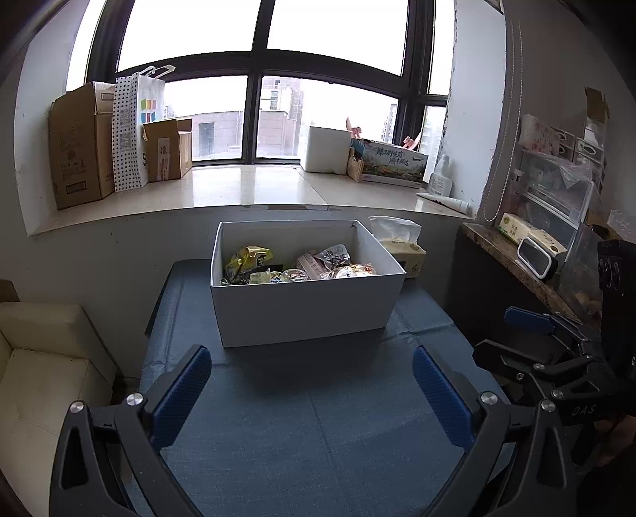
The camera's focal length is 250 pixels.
**How far off is point <319, 416> from whoever took this picture, in centimetres? Tell me briefly.**
Estimated at 28.2 cm.

**How far back from the lens is point <282, 145>, in centimetres? Tell me briefly.**
It's 97.3 cm away.

**From where the camera is, is point <121, 235> the more distant one compared to point <427, 350>?**
yes

**Can you tell me which is farther away, point <441, 283> or point <372, 380>? Tell me briefly.**
The more distant is point <441, 283>.

**How far does point <243, 90> lie from the point of view of this shot, in centimetres? Tell me briefly.**
Roughly 76.9 cm.

